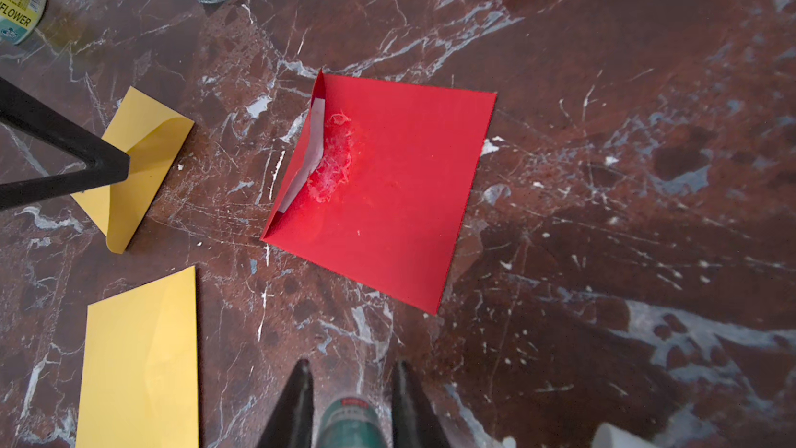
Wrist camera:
Q1. Pick the item nearer the photo's right edge: the yellow envelope near (x=138, y=387) or the red paper envelope near (x=368, y=207)?
A1. The red paper envelope.

Q2. If a pointer landed on the yellow envelope near (x=138, y=387) when it was meant for the red paper envelope near (x=368, y=207), which direction would correct it, left or right?
A2. Right.

